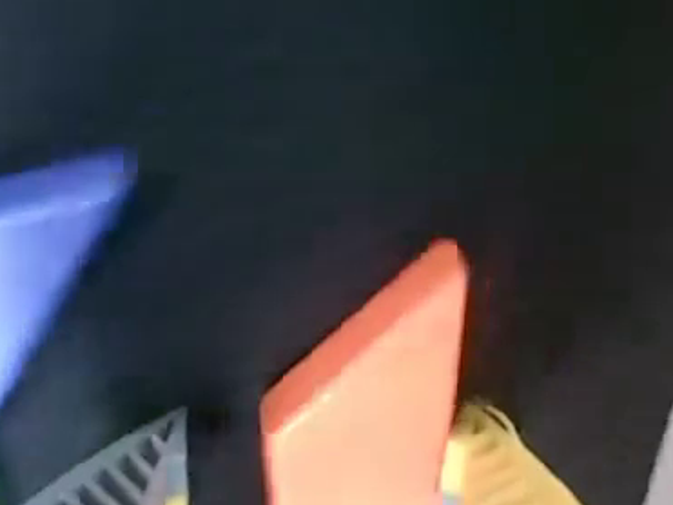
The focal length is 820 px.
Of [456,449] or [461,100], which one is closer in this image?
[461,100]

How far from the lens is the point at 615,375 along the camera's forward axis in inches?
4.93

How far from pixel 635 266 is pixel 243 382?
5.3cm

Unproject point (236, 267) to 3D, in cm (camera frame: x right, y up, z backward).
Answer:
(-1.2, -0.2, -10.1)

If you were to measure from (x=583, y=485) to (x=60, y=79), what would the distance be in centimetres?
10.6

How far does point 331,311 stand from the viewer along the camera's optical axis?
108 mm

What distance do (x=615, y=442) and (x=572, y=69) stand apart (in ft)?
0.218

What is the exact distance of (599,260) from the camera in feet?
0.365

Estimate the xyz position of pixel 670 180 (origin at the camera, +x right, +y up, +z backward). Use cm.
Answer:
(3.9, 0.8, -10.5)

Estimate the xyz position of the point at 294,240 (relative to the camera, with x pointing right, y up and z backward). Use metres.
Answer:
(-0.005, 0.001, -0.100)

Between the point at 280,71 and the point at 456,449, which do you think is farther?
the point at 456,449

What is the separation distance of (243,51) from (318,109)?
0.011 metres

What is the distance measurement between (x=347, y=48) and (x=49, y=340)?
0.052 meters

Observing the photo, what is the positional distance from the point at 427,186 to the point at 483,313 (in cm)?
2.3

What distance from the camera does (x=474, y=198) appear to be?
4.01 inches

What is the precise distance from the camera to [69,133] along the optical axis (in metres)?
0.087

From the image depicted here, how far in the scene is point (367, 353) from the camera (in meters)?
0.105

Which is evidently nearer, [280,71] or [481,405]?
[280,71]

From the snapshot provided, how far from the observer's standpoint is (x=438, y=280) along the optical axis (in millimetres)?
103

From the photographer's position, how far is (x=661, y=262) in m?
0.113

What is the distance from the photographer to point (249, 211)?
0.317 feet
